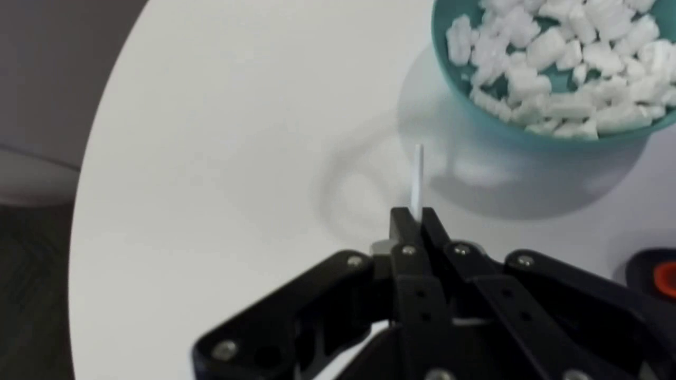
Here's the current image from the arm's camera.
The surface at (235, 109) appears at a camera distance of 0.356 metres.
The surface at (235, 109) and the white spoon located at (418, 177) are 0.234 metres apart.
Relative to the white spoon located at (418, 177), the surface at (167, 72) is further back by 0.214 metres.
In this image, the depth of the surface at (567, 101) is roughly 0.272 metres.
The camera sees the surface at (531, 357) at a depth of 0.076 metres.
Relative to the camera, the surface at (189, 180) sits at a depth of 0.349 metres.
The distance between the camera and the surface at (560, 358) comes out to 0.074 metres.
The distance between the lens and the surface at (308, 236) is 0.307 metres.
